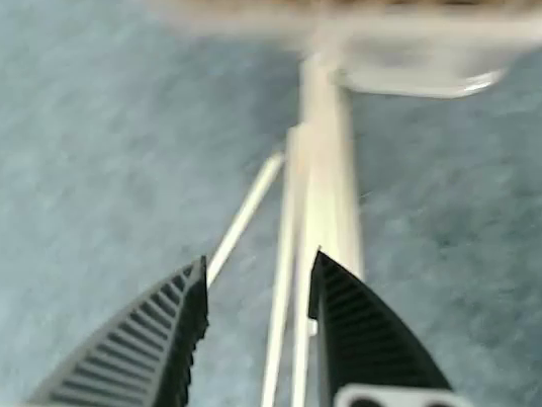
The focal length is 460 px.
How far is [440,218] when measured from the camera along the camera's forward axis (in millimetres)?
210

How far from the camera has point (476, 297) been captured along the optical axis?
0.21m

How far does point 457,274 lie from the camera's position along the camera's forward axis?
21.3cm

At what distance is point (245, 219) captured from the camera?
0.762ft

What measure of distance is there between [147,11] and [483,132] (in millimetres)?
165

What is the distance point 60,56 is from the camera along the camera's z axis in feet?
0.78

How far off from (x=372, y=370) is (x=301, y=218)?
14.2 centimetres

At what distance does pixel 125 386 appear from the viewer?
82 mm

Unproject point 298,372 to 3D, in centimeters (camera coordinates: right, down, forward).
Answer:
(1.4, 8.7, 24.2)

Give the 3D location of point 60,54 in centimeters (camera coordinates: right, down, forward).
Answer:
(-11.1, -7.9, 23.7)

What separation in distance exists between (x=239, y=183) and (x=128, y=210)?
0.07 m

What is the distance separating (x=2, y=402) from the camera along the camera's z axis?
298mm

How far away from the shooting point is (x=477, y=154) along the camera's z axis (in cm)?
20.2

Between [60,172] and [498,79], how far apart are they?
22.2cm

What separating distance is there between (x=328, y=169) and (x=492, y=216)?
0.07 m

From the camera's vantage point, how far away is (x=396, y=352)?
89 millimetres

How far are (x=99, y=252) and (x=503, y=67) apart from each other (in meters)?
0.22

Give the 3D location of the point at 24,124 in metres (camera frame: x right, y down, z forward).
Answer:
(-0.138, -0.044, 0.251)
